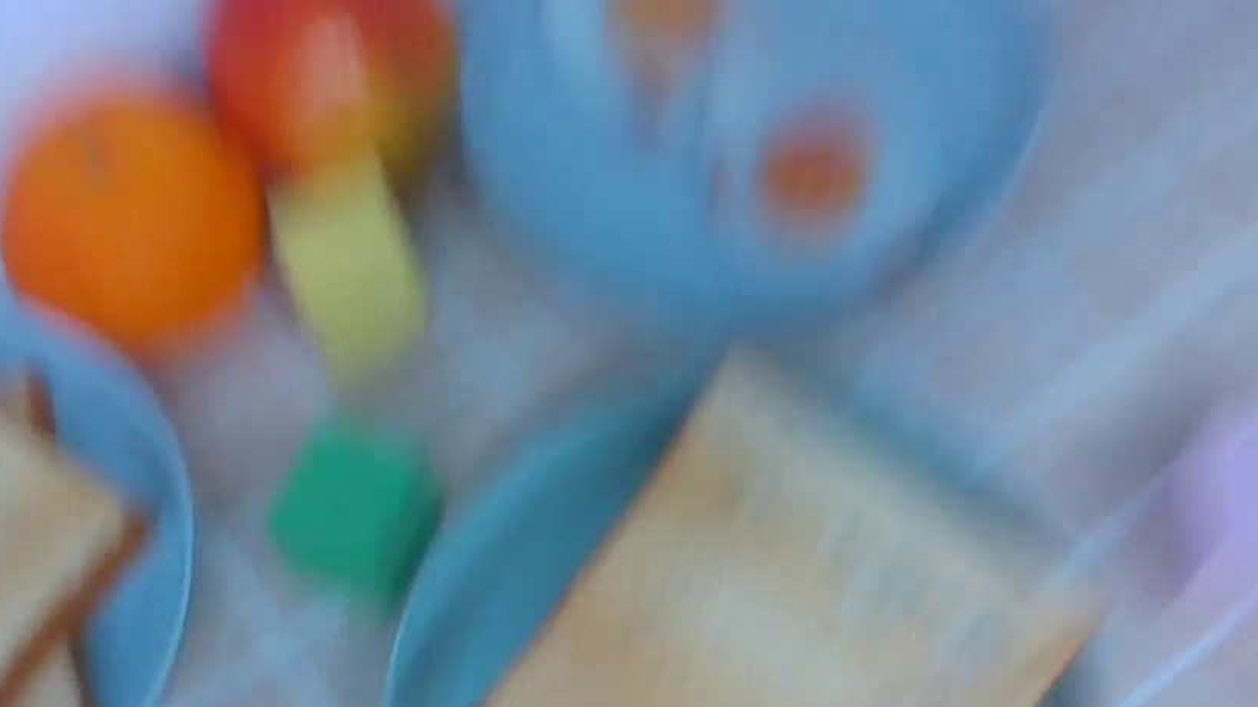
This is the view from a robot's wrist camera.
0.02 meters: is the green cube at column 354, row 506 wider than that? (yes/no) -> yes
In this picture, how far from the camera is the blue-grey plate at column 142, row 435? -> approximately 0.40 meters
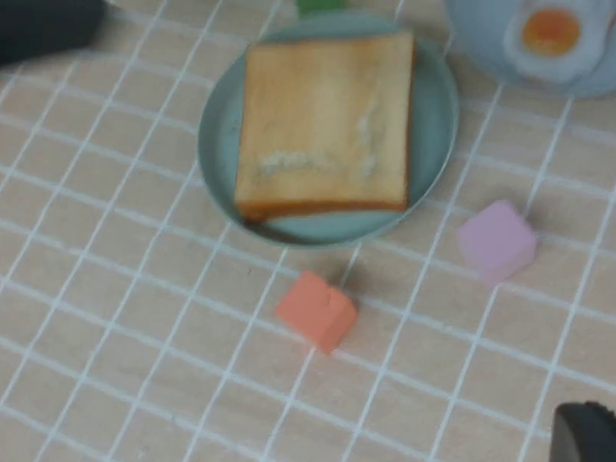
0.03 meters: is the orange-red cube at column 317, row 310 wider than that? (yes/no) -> yes
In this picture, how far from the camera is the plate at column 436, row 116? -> approximately 0.50 meters
